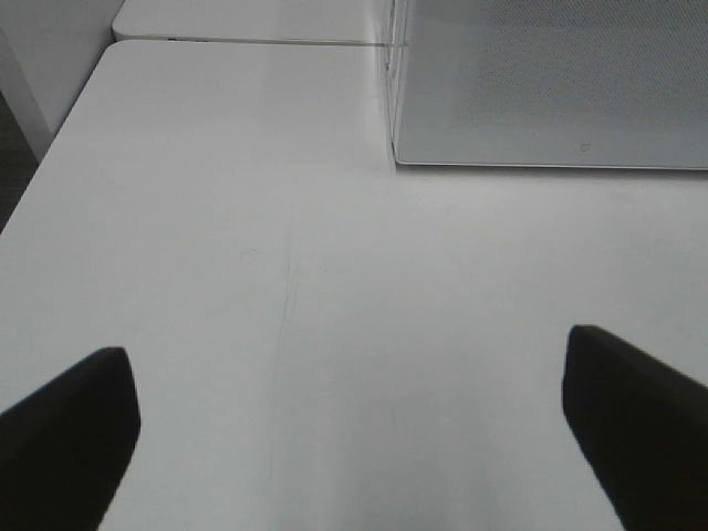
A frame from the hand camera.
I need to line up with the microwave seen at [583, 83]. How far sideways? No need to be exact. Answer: Best guess: 20 centimetres right.
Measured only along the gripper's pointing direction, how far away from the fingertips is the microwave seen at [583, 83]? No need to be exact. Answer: Roughly 37 centimetres.
